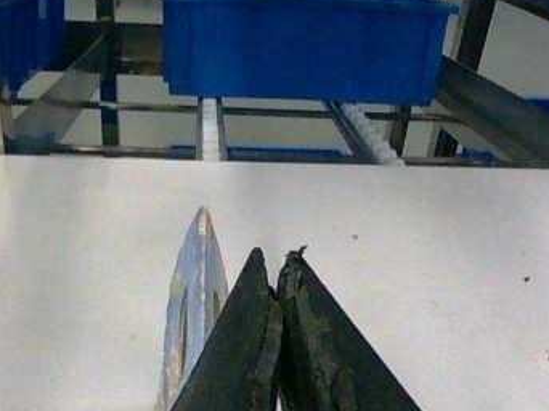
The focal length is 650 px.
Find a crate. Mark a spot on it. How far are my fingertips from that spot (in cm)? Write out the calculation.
Where the fingertips would meet: at (274, 264), depth: about 10.1 cm
Crate: at (241, 37), depth: about 103.3 cm
Ahead = object depth - fingertip depth = 103.3 - 10.1 = 93.2 cm
Right of the fingertips: about 3.1 cm
Down from the fingertips: about -15.2 cm
Distance = sqrt(ahead^2 + right^2 + down^2) = sqrt(93.2^2 + 3.1^2 + (-15.2)^2) = 94.5 cm
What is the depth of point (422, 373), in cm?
42.7
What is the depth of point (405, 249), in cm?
53.8
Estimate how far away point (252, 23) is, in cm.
102.4
